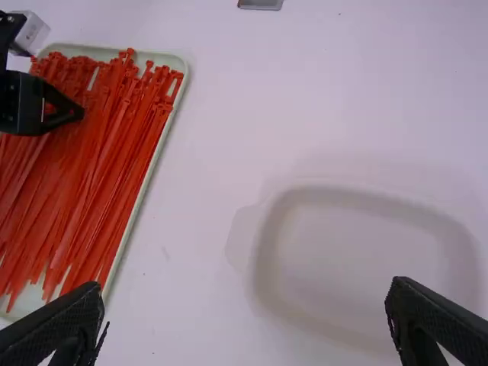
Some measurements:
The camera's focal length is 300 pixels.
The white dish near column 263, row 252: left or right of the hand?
Should be right.
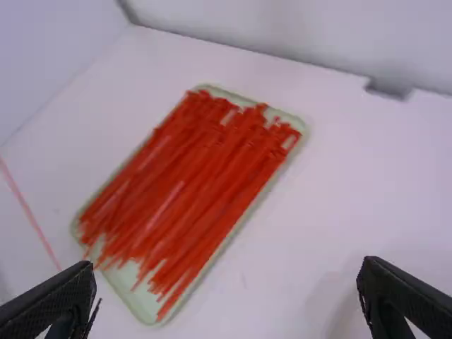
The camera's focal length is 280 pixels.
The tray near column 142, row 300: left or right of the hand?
Should be left.
